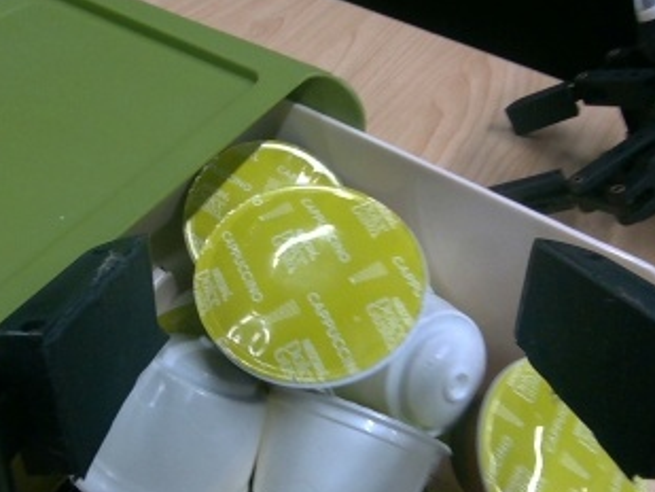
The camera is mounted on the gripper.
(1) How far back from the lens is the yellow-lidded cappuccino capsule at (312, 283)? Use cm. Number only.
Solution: 10.3
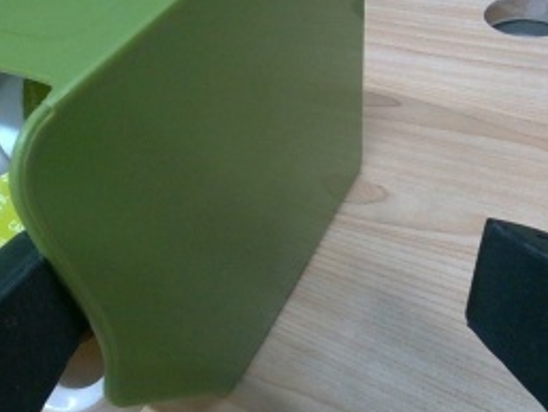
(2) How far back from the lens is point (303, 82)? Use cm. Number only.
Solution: 14.0
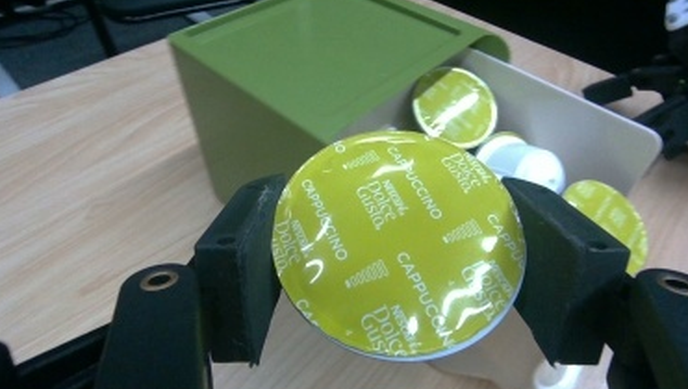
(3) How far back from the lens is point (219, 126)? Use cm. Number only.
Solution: 23.1
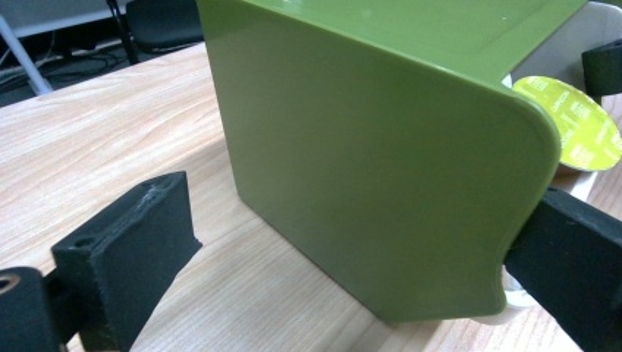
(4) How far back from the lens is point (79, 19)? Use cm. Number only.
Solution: 143.6
